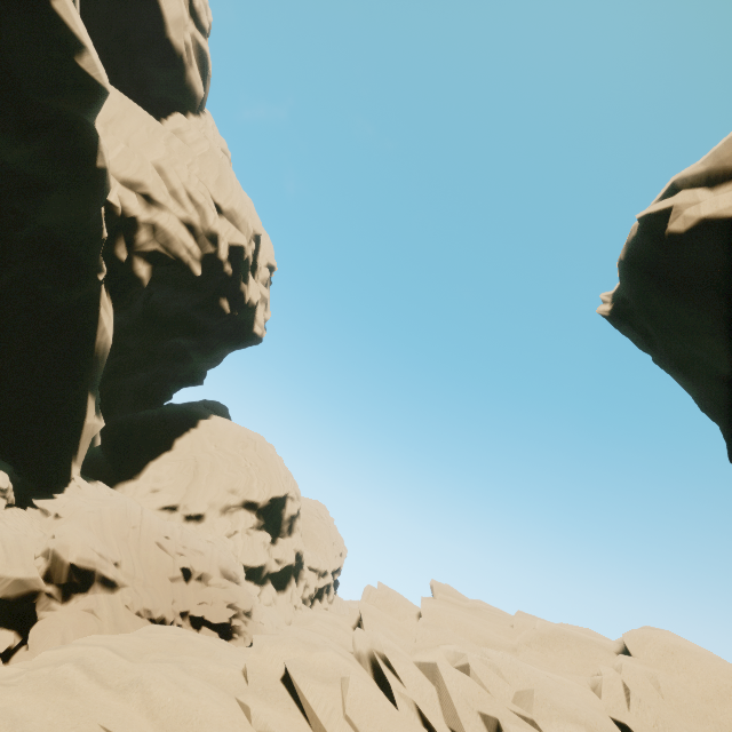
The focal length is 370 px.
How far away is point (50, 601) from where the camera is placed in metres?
11.9

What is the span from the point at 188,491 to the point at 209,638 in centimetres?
2152

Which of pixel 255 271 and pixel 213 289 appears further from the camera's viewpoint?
pixel 255 271

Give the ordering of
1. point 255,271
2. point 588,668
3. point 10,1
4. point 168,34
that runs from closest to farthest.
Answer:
point 588,668
point 10,1
point 168,34
point 255,271

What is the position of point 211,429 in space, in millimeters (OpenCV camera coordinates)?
(-14503, 5940, 34250)

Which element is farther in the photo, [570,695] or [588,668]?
[588,668]

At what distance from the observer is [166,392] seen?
124 ft

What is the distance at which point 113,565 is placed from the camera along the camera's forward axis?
46.8 ft

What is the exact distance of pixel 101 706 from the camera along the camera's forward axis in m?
4.03

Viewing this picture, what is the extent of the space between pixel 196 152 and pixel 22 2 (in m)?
22.3

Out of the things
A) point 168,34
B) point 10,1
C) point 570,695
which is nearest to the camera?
point 570,695

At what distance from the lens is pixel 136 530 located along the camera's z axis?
1708 cm

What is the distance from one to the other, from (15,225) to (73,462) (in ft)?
39.5

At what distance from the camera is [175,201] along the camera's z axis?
86.1 ft

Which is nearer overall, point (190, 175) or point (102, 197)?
point (102, 197)

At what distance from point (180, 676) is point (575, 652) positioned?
636cm

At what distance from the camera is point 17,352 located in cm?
1703

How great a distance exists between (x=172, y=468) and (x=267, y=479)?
26.3ft

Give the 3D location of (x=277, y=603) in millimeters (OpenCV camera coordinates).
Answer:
(-8219, 22006, 33938)

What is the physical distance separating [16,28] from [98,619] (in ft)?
69.1

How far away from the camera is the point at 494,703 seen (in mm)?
4391

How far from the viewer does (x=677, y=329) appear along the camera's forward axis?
43.6 ft

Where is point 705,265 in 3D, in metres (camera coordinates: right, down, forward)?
(10.29, -3.04, 11.11)
